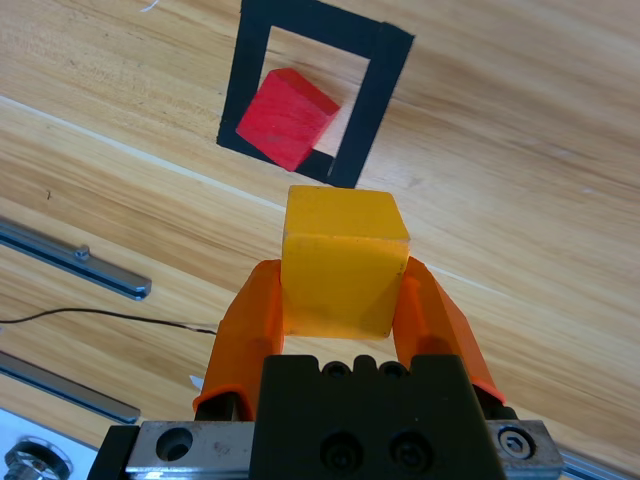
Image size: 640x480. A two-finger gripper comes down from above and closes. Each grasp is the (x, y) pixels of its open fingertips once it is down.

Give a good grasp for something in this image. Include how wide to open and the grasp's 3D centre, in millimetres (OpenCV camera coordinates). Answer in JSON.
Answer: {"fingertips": [[253, 84], [336, 147]], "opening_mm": 63, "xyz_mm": [-15, -81, 241]}

